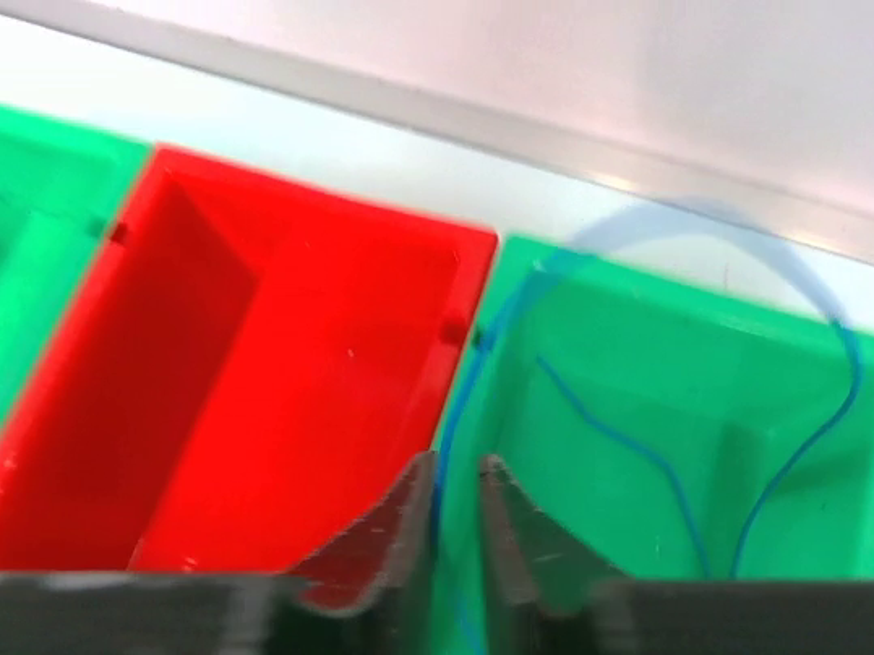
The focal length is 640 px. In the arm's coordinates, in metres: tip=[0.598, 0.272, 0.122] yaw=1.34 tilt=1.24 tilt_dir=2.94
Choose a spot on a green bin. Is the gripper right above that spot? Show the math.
Green bin: at (29, 187)
Where the gripper would land: (465, 487)
Offset right in the image ≈ -0.184 m
Offset up in the image ≈ 0.135 m
Image right, in the arm's axes = (cos(yaw), sin(yaw)) = (cos(1.34), sin(1.34)) = (0.229, 0.973)
Image up, in the arm's axes = (-sin(yaw), cos(yaw)) = (-0.973, 0.229)
Move = offset right × image right + offset up × image up = -0.184 × (0.229, 0.973) + 0.135 × (-0.973, 0.229) = (-0.173, -0.148) m
Target = tip + move = (0.598, 0.272) + (-0.173, -0.148) = (0.425, 0.124) m
Distance to move = √((-0.173)² + (-0.148)²) = 0.228 m
Lined up (within 0.02 m)? 0.228 ≥ 0.02, so no
